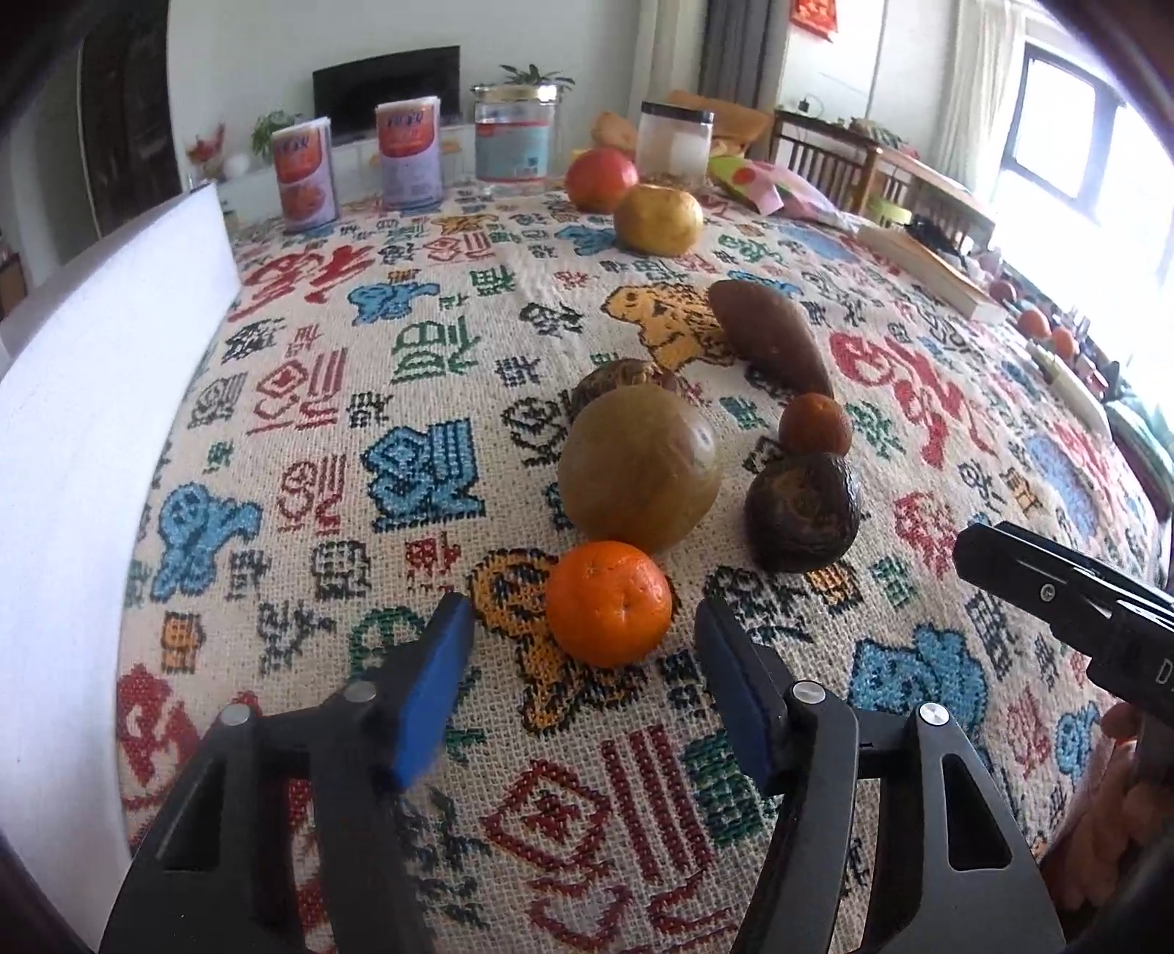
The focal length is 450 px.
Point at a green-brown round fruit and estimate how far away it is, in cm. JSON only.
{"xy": [637, 468], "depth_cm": 11.7}
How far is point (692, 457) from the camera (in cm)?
11.8
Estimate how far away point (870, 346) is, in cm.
25.8
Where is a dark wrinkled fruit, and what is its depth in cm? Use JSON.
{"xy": [805, 501], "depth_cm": 13.0}
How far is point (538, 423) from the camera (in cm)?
18.0
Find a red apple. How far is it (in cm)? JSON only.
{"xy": [601, 177], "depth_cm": 33.3}
